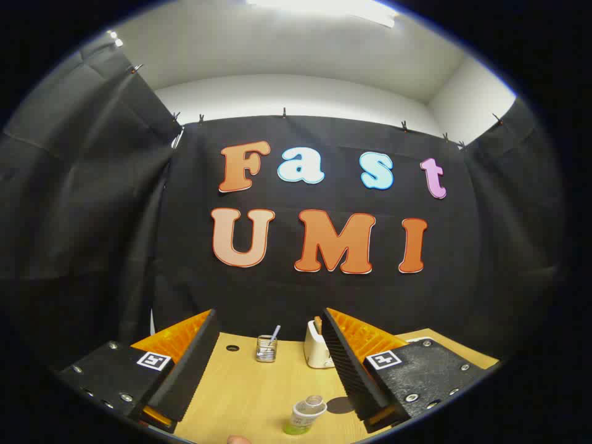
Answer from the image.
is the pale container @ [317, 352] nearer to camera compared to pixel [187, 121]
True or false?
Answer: true
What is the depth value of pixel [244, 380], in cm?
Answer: approx. 41 centimetres
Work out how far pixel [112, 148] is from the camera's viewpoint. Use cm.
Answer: approx. 49 centimetres
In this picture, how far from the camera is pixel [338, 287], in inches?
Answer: approx. 33 inches
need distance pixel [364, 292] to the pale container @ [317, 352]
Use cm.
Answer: approx. 43 centimetres
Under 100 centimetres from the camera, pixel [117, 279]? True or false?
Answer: true
